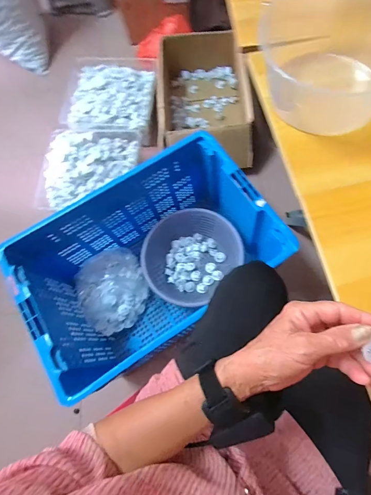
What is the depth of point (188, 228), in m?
0.86
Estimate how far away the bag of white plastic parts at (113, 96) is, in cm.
105.3
